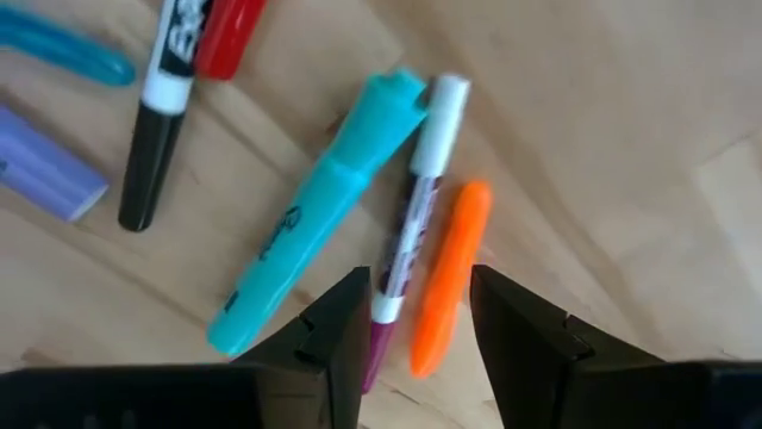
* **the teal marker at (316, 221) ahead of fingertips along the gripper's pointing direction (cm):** 1.8
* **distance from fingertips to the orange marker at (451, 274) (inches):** 1.4
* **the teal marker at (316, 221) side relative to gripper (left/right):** left
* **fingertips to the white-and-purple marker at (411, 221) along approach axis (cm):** 2.5
